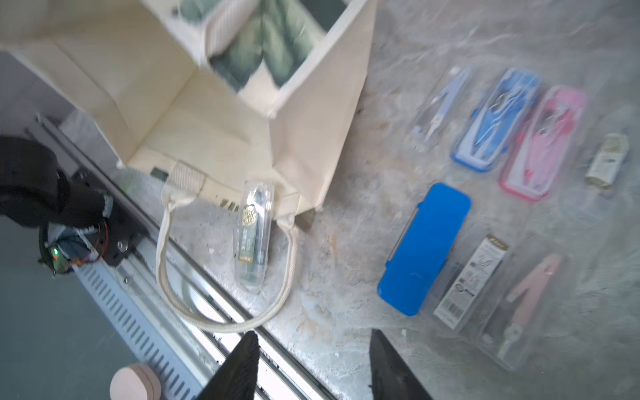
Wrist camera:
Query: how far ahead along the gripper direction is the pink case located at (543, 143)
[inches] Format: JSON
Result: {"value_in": 9.0}
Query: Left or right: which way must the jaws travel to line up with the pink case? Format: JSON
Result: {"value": "right"}
